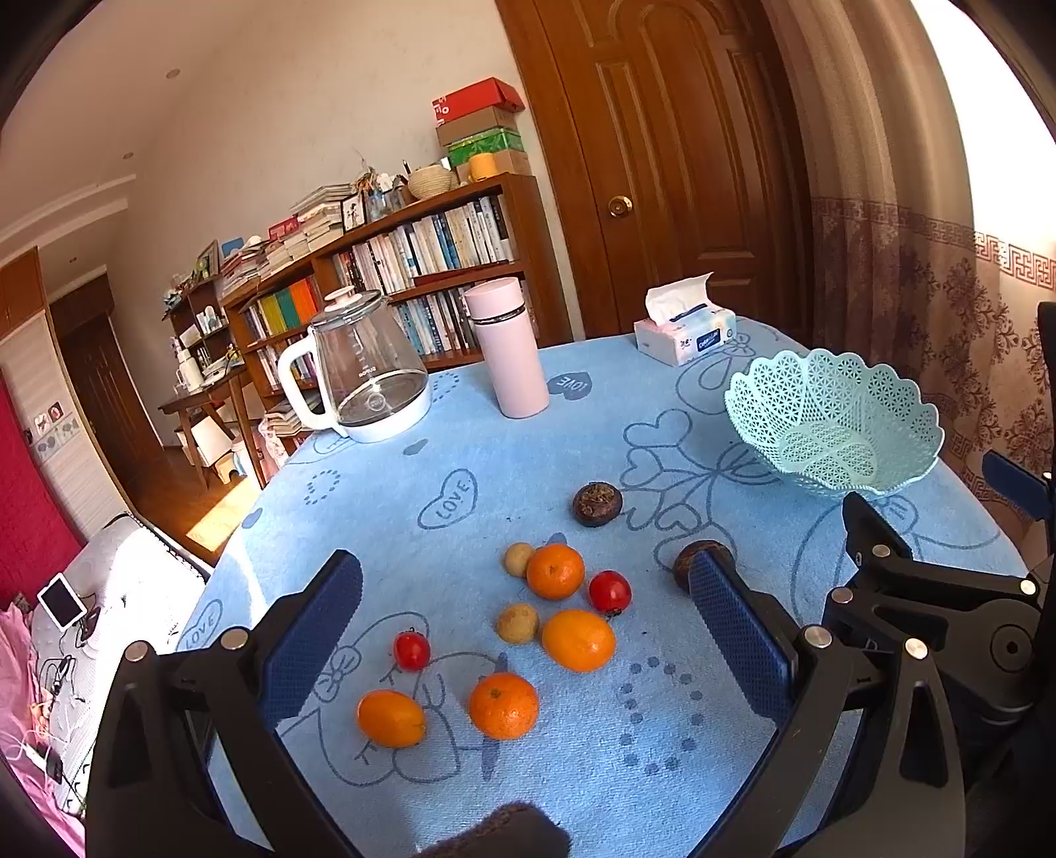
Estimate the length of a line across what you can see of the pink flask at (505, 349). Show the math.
Actual span ≈ 6.4 cm
Edges: (483, 356), (536, 341)
Span in the image = √((536 - 483)² + (356 - 341)²) = 55 px
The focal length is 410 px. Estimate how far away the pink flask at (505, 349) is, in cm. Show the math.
Depth = focal length × actual span / span in the image = 410 × 6.4 / 55 = 47.7 cm
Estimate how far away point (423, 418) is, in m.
0.555
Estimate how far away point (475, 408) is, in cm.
54.5
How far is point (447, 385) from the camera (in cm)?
62.4
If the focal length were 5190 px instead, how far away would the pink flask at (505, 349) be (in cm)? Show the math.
Depth = focal length × actual span / span in the image = 5190 × 6.4 / 55 = 603.9 cm
